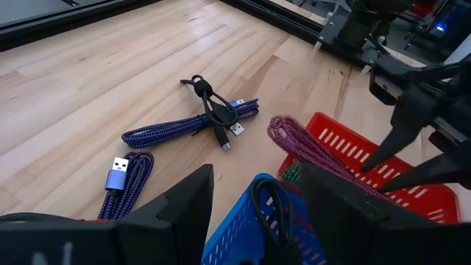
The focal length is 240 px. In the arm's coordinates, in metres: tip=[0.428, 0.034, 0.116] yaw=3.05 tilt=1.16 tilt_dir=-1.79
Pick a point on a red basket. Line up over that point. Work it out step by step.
Red basket: pixel (429, 199)
Going straight down, the gripper lands at: (226, 233)
Gap right in the image ~ 0.202 m
Gap up in the image ~ 0.056 m
Image right, in the arm's axes = (cos(yaw), sin(yaw)) = (cos(3.05), sin(3.05)) = (-0.996, 0.091)
Image up, in the arm's axes = (-sin(yaw), cos(yaw)) = (-0.091, -0.996)
Move = gap right * image right + gap up * image up = 0.202 * (-0.996, 0.091) + 0.056 * (-0.091, -0.996) = (-0.206, -0.037) m
Target = tip + move = (0.428, 0.034) + (-0.206, -0.037) = (0.222, -0.003) m
Distance to move = sqrt((-0.206)**2 + (-0.037)**2) = 0.209 m
Lined up to begin with (within 0.02 m)? 0.209 >= 0.02, so no
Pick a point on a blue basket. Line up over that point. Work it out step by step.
Blue basket: pixel (243, 235)
Going straight down, the gripper lands at: (226, 233)
Gap right in the image ~ 0.026 m
Gap up in the image ~ 0.021 m
Image right, in the arm's axes = (cos(yaw), sin(yaw)) = (cos(3.05), sin(3.05)) = (-0.996, 0.091)
Image up, in the arm's axes = (-sin(yaw), cos(yaw)) = (-0.091, -0.996)
Move = gap right * image right + gap up * image up = 0.026 * (-0.996, 0.091) + 0.021 * (-0.091, -0.996) = (-0.028, -0.019) m
Target = tip + move = (0.428, 0.034) + (-0.028, -0.019) = (0.400, 0.015) m
Distance to move = sqrt((-0.028)**2 + (-0.019)**2) = 0.034 m
Lined up to begin with (within 0.02 m)? 0.034 >= 0.02, so no
